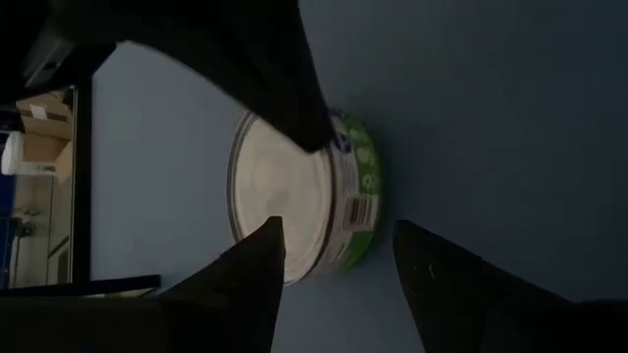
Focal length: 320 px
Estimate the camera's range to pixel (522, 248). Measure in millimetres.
113 mm
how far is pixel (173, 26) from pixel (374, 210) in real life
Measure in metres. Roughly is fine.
0.10 m
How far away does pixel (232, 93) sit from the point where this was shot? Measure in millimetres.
101 mm
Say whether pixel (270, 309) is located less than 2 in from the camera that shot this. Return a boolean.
False
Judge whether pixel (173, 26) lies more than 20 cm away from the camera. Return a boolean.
False
